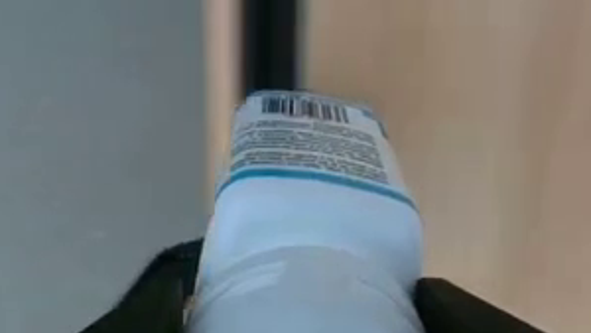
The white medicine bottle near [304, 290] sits 0.086 metres from the camera.
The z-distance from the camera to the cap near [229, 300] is 0.087 metres.
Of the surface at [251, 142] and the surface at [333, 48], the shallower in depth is the surface at [251, 142].
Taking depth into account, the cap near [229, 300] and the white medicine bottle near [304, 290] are 0.010 metres apart.
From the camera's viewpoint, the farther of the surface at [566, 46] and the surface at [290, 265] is the surface at [566, 46].
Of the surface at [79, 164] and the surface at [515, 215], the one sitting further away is the surface at [79, 164].
